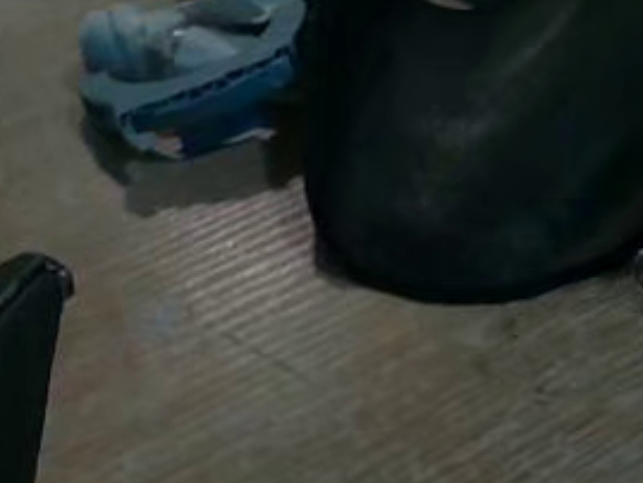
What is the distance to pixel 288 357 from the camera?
188 millimetres

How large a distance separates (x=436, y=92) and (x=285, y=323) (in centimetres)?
7.1

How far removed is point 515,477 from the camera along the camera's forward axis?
16.7 centimetres

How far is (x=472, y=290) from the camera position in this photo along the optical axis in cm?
19.5

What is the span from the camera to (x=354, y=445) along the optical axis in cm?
17.3

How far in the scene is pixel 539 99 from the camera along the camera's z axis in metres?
0.22

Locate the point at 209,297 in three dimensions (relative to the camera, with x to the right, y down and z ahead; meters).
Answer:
(-0.023, 0.011, 0.199)

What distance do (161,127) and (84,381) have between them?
69mm

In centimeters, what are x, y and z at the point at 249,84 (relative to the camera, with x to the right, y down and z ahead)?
(-1.7, -3.7, 23.0)

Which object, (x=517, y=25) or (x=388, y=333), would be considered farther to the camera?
(x=517, y=25)

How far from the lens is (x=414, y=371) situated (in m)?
0.18

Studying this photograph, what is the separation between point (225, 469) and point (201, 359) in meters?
0.03

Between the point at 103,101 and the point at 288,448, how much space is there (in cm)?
10.4

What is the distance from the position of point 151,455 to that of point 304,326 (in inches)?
1.51

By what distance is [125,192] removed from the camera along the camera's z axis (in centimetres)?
22.3

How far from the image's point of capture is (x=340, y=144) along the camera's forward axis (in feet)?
0.72

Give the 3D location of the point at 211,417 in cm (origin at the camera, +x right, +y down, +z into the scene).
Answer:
(-2.0, 3.1, 17.9)

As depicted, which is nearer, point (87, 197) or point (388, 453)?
point (388, 453)

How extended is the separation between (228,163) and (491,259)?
0.07 m

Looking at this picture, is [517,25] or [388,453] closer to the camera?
[388,453]

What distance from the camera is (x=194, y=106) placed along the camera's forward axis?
227 mm
